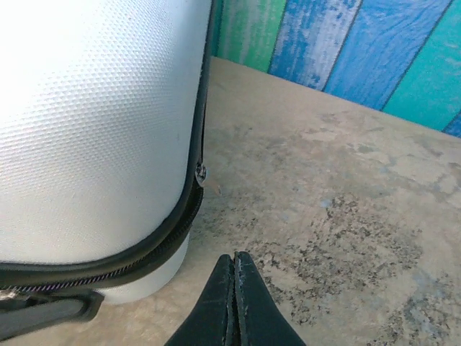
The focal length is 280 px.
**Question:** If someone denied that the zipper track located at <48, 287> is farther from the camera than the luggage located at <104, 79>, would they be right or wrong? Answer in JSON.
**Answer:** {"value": "wrong"}

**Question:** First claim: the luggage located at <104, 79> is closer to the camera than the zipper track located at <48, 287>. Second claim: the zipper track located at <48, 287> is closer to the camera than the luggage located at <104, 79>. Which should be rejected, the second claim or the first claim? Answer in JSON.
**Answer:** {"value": "the second claim"}

